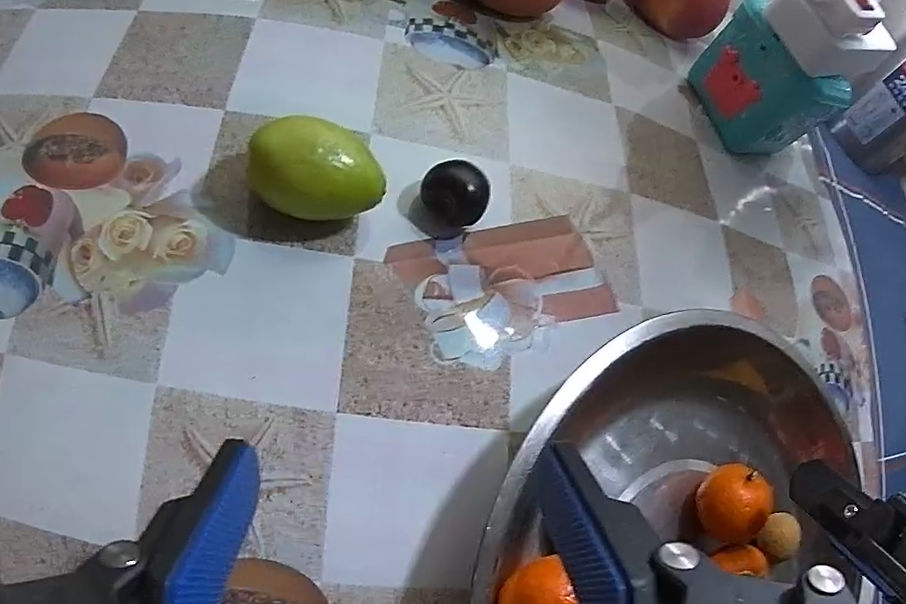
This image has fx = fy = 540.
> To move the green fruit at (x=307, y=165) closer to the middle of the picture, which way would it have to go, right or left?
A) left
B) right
B) right
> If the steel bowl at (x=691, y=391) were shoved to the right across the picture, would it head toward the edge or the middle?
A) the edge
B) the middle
A) the edge
